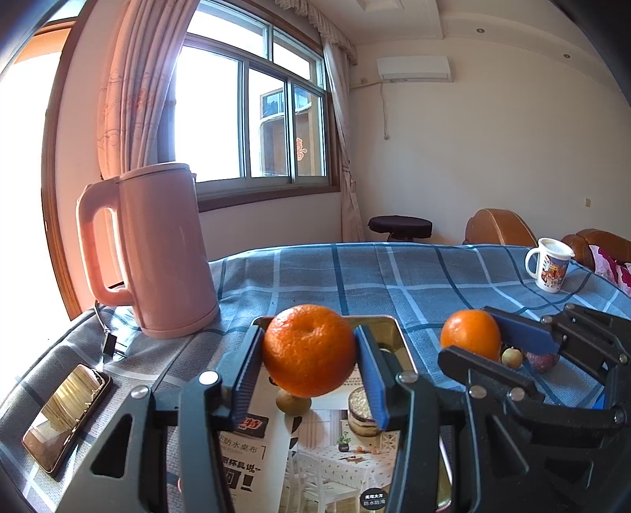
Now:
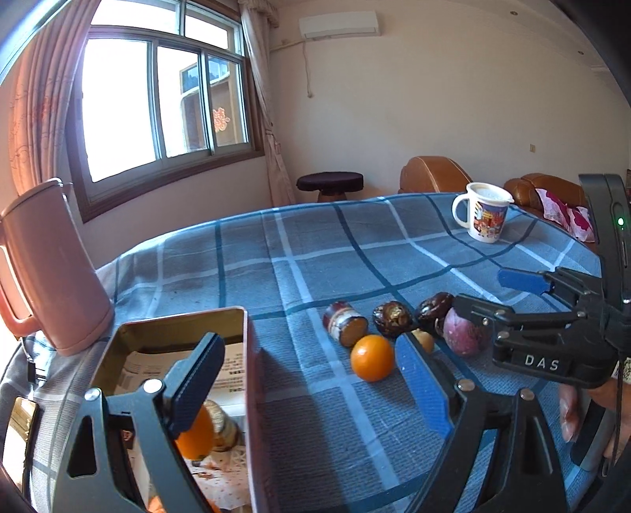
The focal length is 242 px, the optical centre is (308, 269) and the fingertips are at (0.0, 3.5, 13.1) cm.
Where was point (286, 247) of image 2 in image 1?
[398, 278]
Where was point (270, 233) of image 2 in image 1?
[383, 263]
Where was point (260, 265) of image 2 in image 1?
[377, 289]
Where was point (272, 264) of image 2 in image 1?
[387, 290]
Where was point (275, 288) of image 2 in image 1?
[393, 310]
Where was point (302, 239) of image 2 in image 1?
[410, 273]
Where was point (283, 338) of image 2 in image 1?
[410, 349]
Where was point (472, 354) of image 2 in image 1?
[547, 369]
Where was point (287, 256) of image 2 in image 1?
[399, 285]
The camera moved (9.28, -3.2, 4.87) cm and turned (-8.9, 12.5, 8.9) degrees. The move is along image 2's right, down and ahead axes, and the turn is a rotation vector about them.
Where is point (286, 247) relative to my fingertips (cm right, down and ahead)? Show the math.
Match in image 1: (398, 278)
Lens distortion: too large to triangulate
Depth: about 36.4 cm
Right of the camera = (x - centre x) * depth / focal length = (286 - 308) * 36.4 / 242 = -3.3 cm
Down from the camera = (y - centre y) * depth / focal length = (247 - 269) * 36.4 / 242 = -3.3 cm
Offset = (right, down, depth) - fingertips = (-3.3, -3.3, 36.4) - (0.0, 3.5, 13.1) = (-3.3, -6.8, 23.3) cm
Would the fingertips close on that exact spot? no
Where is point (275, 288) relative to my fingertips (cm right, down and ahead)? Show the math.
Match in image 1: (393, 310)
Lens distortion: too large to triangulate
Depth: about 30.3 cm
Right of the camera = (x - centre x) * depth / focal length = (275 - 308) * 30.3 / 242 = -4.1 cm
Down from the camera = (y - centre y) * depth / focal length = (288 - 269) * 30.3 / 242 = 2.4 cm
Offset = (right, down, depth) - fingertips = (-4.1, 2.4, 30.3) - (0.0, 3.5, 13.1) = (-4.1, -1.1, 17.2) cm
Would the fingertips close on that exact spot? no
